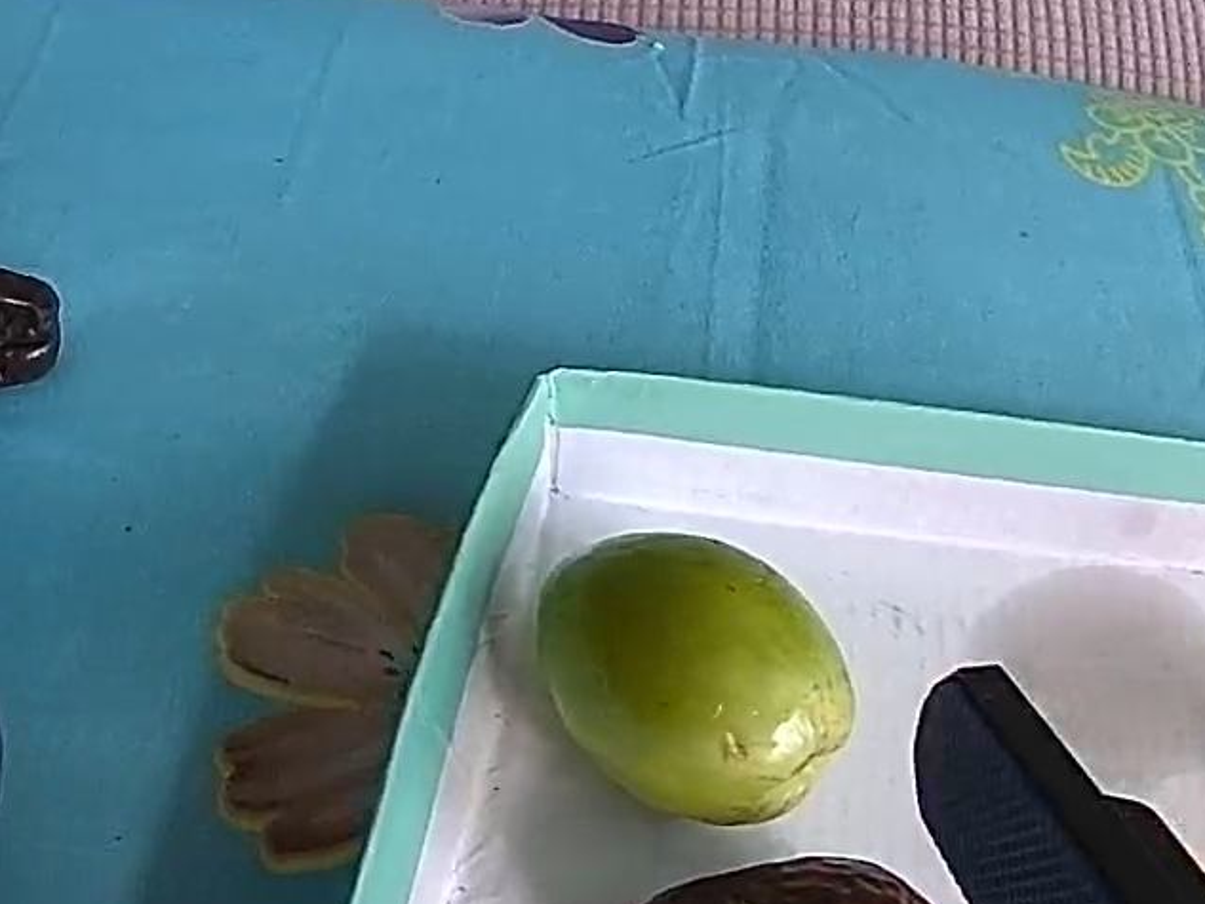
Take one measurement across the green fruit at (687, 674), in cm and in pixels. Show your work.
True size ≈ 3.7 cm
Edge pixels: (599, 764), (784, 578)
Apparent size = √((784 − 599)² + (764 − 578)²) = 262 px
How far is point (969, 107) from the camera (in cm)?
29.2
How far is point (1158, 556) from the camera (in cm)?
18.9
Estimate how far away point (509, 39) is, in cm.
32.0
